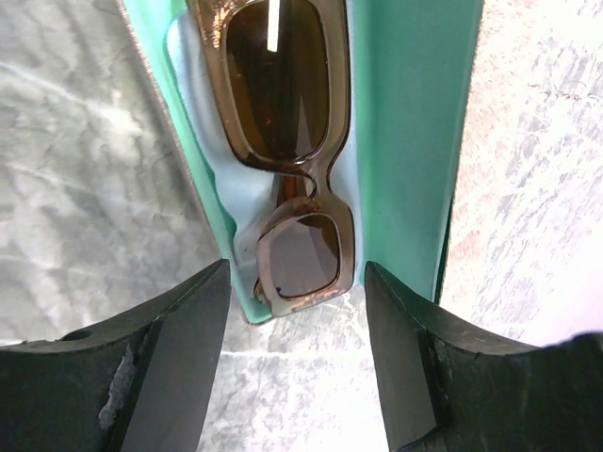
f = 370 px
> How far would I have to move to get from the teal-lined case at (406, 140) to the pale blue cloth at (231, 202) in a straight line?
The real-world distance between the teal-lined case at (406, 140) and the pale blue cloth at (231, 202) is approximately 6.9 centimetres.
> What is the depth value of the spot at (241, 364)?
Measured from the camera, the spot at (241, 364) is 23.1 centimetres away.
> Please tell me the depth of the teal-lined case at (406, 140) as seen from the camera.
The distance from the camera to the teal-lined case at (406, 140) is 11.4 centimetres.
> Estimate depth: the spot at (180, 185).
The range from the camera to the spot at (180, 185) is 14.7 centimetres.
> Where along the depth axis is the pale blue cloth at (231, 202), counting from the camera?
Along the camera's viewing axis, the pale blue cloth at (231, 202) is 14.3 centimetres out.
